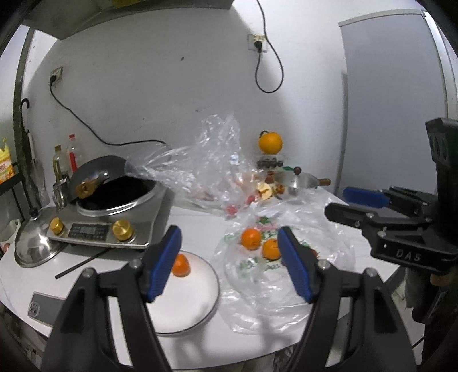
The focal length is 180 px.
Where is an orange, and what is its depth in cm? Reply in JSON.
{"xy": [250, 239], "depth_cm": 34.9}
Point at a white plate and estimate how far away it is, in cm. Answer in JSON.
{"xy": [188, 298], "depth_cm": 23.9}
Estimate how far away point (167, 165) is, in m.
0.54
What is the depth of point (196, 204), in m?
0.55
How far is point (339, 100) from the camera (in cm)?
78.4
